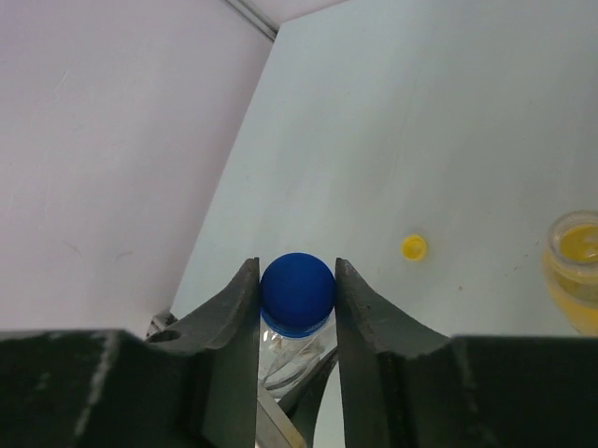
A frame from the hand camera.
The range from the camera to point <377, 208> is 49.7 cm.
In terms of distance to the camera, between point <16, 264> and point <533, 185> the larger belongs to point <16, 264>.
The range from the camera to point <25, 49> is 60.2 cm.
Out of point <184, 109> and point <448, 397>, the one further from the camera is point <184, 109>.
